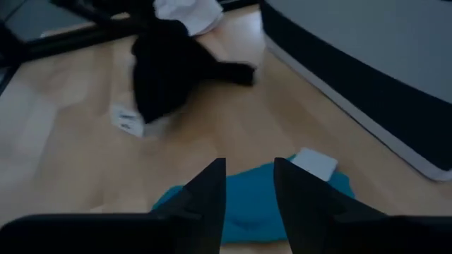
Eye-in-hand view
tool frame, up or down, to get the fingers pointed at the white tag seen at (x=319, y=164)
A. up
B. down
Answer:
B
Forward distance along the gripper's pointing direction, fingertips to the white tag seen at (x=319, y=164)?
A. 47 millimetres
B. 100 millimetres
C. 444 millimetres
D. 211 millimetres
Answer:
B
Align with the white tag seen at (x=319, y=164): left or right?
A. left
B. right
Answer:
B
